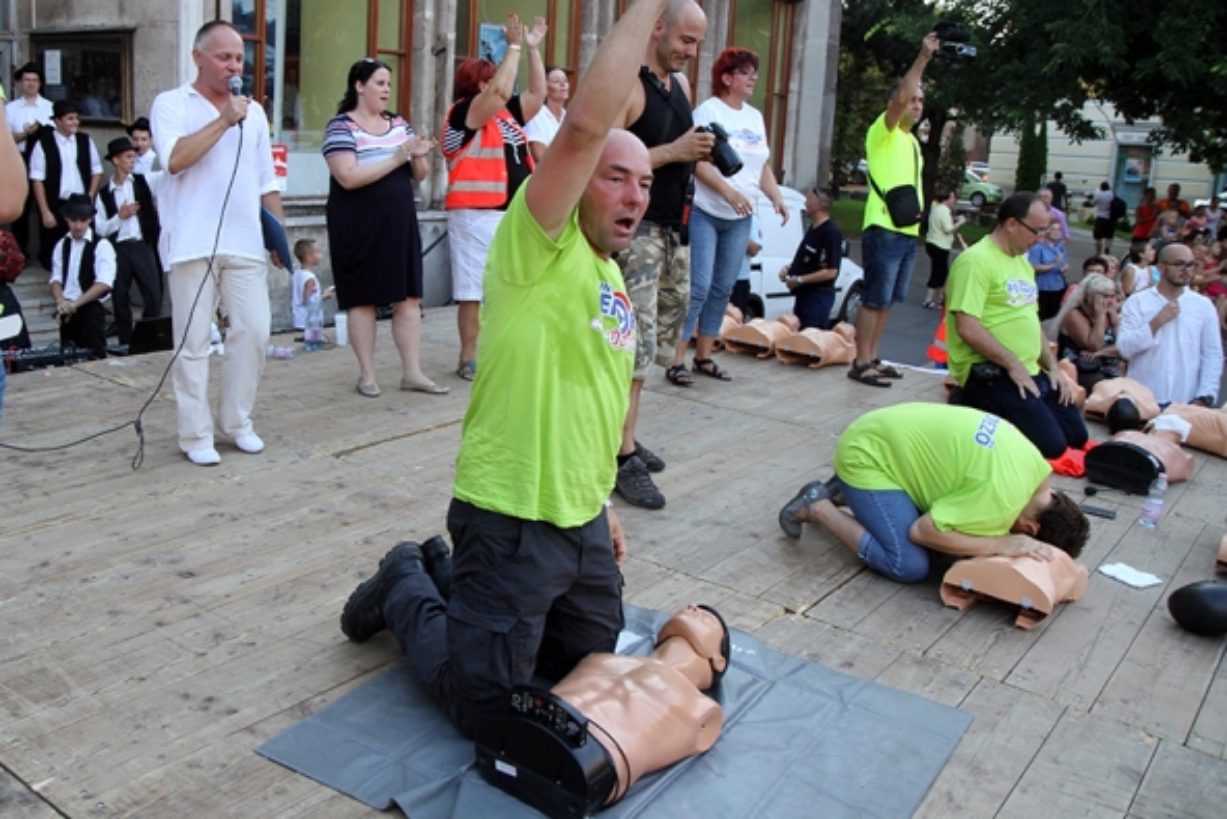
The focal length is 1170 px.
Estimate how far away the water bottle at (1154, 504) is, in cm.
572.5
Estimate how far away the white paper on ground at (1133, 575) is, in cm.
472.3
